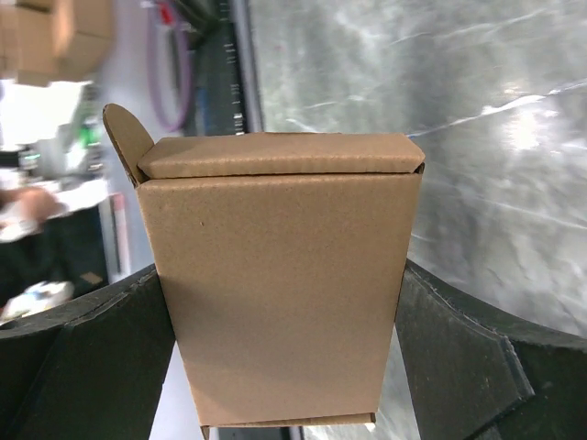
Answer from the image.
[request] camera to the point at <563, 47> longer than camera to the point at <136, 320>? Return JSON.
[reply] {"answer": true}
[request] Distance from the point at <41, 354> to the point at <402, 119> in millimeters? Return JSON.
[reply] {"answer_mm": 182}
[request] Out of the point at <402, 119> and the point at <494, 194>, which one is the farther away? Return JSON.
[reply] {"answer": "point at <402, 119>"}
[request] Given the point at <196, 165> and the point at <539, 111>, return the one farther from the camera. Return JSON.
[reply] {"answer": "point at <539, 111>"}
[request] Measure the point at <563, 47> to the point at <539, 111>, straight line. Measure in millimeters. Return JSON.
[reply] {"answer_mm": 24}
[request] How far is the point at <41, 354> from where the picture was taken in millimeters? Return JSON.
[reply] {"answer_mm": 66}
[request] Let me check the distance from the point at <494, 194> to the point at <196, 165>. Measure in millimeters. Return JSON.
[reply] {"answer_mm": 131}
